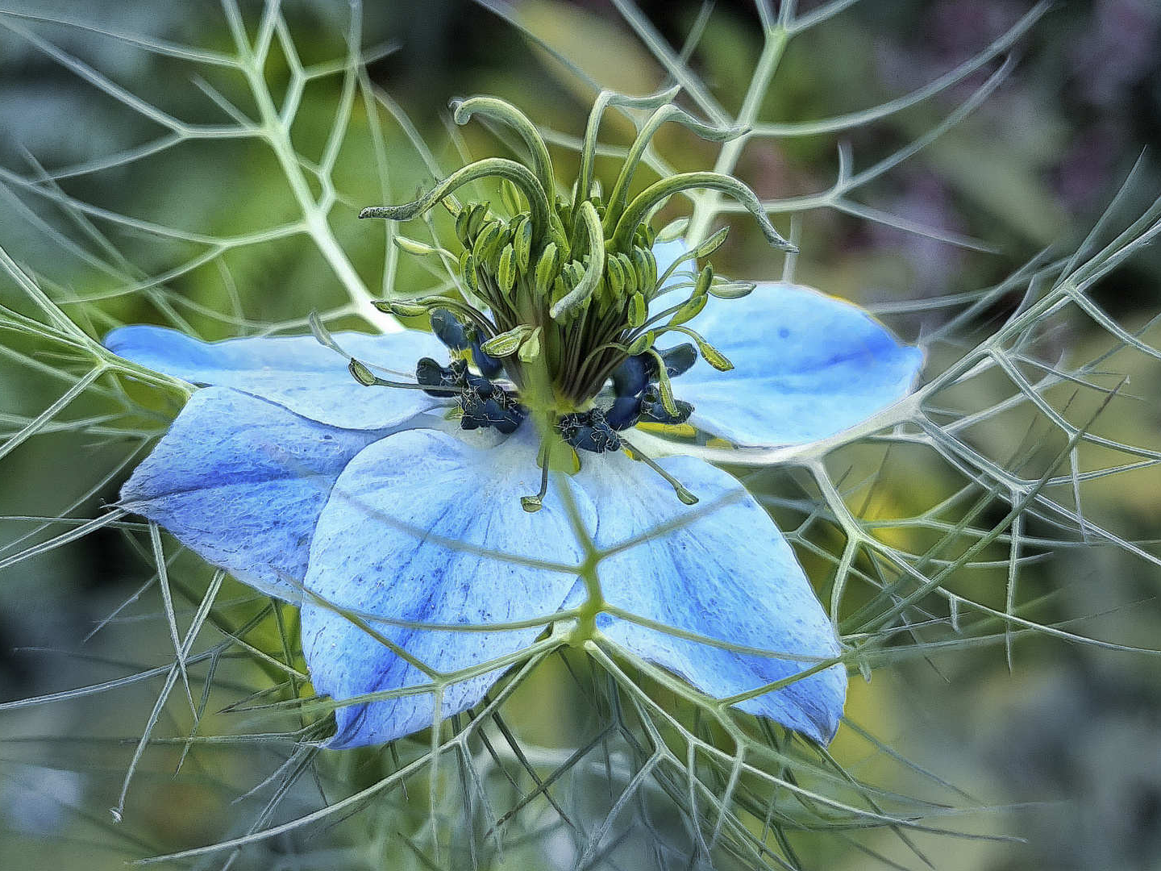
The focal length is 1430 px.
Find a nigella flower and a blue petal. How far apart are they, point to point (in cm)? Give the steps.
Nigella flower: at (508, 423), depth ≈ 7.1 cm
Blue petal: at (293, 369), depth ≈ 7.2 cm
Gap in the image plane ≈ 1.1 cm
Depth gap = 7.2 - 7.1 = 0.1 cm
Straight-line distance = sqrt(gap in the image plane^2 + depth gap^2) = sqrt(1.1^2 + 0.1^2) = 1.1 cm
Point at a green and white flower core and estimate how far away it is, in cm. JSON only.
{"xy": [568, 290], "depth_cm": 6.9}
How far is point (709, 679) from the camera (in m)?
0.062
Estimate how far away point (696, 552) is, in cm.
6.6
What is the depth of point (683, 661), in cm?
6.1
